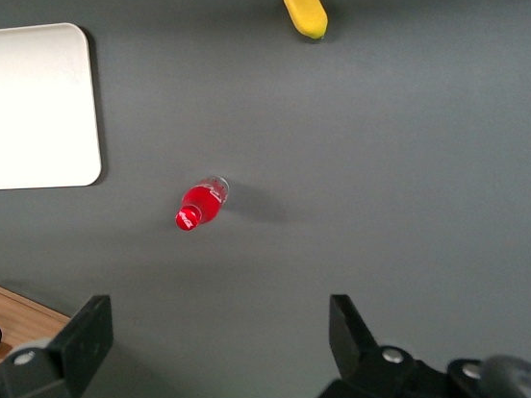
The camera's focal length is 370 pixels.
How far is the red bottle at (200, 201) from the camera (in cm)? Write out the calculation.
True size ≈ 5.3 cm
Endpoints: (188, 190), (215, 216)
Apparent size = √((215 - 188)² + (216 - 190)²) = 37 px
Distance = focal length · true size / apparent size = 370 · 5.3 / 37 = 53.0 cm
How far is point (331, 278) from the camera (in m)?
0.626
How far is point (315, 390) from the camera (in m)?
0.660
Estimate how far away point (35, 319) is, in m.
0.644
